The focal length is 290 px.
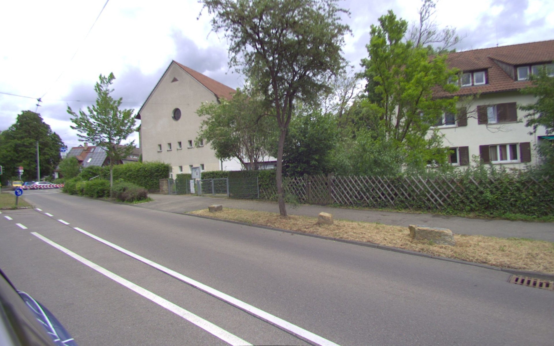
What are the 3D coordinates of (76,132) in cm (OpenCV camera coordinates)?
(-1337, -261, 1965)

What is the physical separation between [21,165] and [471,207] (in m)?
83.9

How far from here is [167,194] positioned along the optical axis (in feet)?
70.3

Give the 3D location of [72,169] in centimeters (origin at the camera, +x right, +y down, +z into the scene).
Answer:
(-2062, -21, 2969)

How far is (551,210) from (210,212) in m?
10.2

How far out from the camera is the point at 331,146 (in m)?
12.2

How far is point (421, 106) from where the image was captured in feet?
43.7

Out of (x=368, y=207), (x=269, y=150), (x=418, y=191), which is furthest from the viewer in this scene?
(x=269, y=150)

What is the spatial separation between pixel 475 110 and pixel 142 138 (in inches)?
1390

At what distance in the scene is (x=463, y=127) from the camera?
21642mm

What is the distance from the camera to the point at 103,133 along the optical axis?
19.7 meters

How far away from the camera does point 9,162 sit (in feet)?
212

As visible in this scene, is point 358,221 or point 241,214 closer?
point 358,221

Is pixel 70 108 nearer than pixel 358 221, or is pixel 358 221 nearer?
pixel 358 221

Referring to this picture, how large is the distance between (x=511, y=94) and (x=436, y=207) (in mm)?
18343

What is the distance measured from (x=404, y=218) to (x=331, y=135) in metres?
4.92

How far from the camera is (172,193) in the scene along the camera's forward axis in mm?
21679

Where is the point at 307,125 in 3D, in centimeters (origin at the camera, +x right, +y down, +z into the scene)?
(151, -195, 1252)

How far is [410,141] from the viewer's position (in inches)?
558

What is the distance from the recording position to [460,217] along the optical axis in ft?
26.7

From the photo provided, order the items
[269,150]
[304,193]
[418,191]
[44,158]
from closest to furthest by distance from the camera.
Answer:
[418,191], [304,193], [269,150], [44,158]

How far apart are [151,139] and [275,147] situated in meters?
26.9
